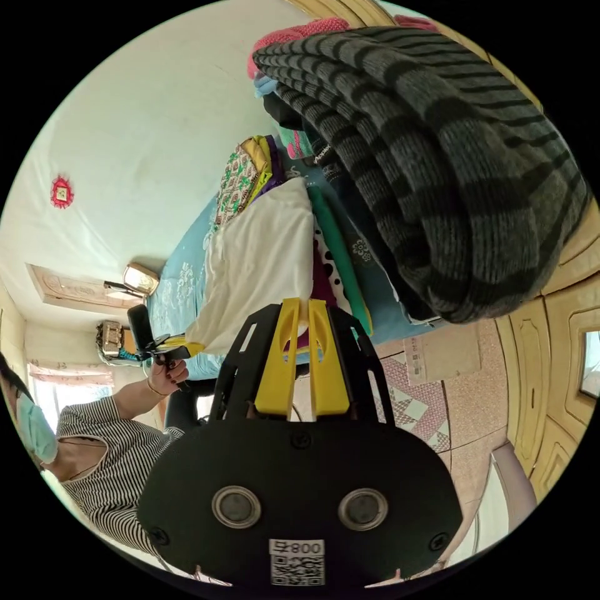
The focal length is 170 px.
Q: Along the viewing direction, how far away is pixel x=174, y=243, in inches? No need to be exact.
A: 52
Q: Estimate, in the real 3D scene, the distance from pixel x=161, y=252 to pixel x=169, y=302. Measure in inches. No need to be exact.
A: 22
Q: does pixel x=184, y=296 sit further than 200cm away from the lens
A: No
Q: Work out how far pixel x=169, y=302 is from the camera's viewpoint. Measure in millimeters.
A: 1291
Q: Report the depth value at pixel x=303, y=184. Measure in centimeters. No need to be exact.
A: 39
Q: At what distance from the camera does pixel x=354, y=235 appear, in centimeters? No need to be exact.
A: 44
